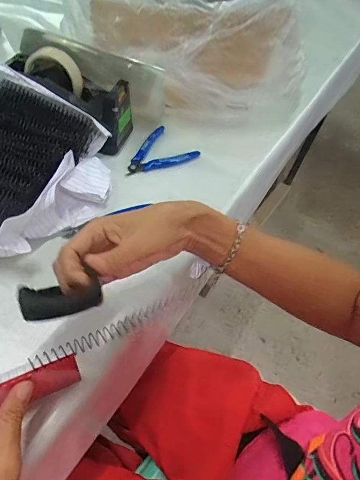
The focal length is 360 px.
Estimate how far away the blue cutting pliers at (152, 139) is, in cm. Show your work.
Edge pixels: (127, 168), (200, 153)
Physical span parallel to the image plane ~ 11.3 cm
Apparent span = sqrt((200 - 127)**2 + (168 - 153)**2) = 75 px
Distance from the camera = focal length * physical span / apparent span = 360 * 11.3 / 75 = 54.2 cm
